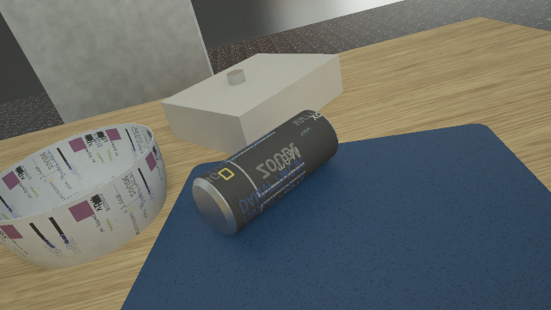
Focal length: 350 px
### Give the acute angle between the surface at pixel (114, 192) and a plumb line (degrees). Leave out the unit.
1

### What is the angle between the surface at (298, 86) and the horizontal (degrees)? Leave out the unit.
89

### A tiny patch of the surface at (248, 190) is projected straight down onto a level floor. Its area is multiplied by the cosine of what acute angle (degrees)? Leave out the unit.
64

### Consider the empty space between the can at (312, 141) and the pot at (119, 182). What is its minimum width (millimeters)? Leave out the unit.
47

